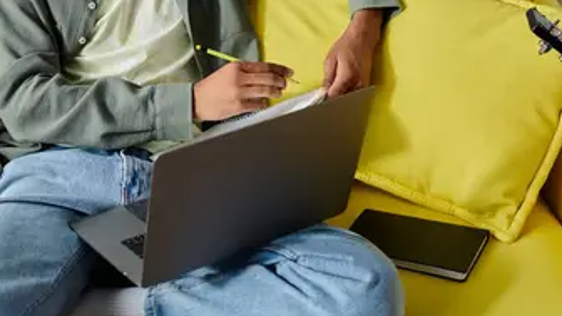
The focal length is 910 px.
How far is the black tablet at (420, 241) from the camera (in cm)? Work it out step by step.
Edge pixels: (351, 228), (481, 256)
Real span ≈ 20.7 cm
Span in pixels = √((481 - 351)² + (256 - 228)²) = 133 px
Distance from the camera = focal length · real span / span in pixels = 910 · 20.7 / 133 = 141.6 cm
